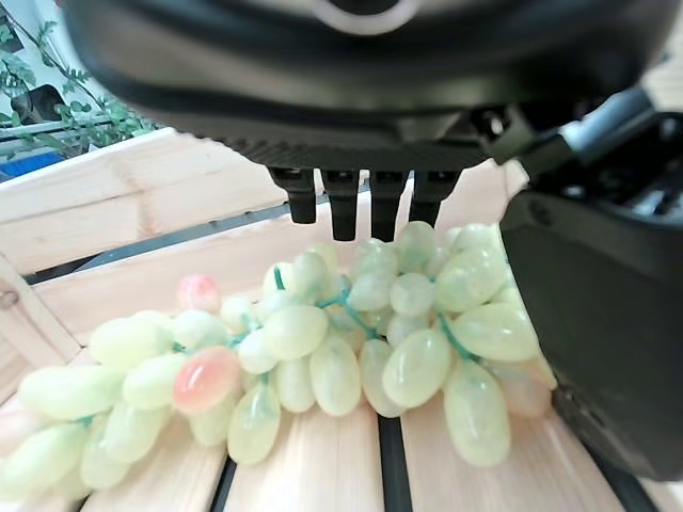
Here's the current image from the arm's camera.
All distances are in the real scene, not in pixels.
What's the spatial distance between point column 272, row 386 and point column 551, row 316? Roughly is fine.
12 centimetres
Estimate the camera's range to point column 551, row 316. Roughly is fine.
7 centimetres
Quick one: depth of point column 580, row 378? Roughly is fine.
8 centimetres
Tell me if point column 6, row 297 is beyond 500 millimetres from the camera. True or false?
False
